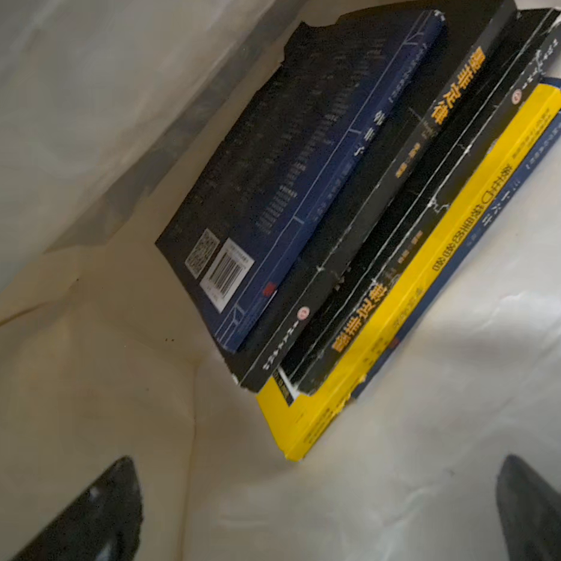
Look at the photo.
object width the black book seen at 534,40 (inches):
0.8
depth at the dark book seen at 234,238 (inches):
8.7
the yellow book seen at 297,413 depth (inches):
7.5
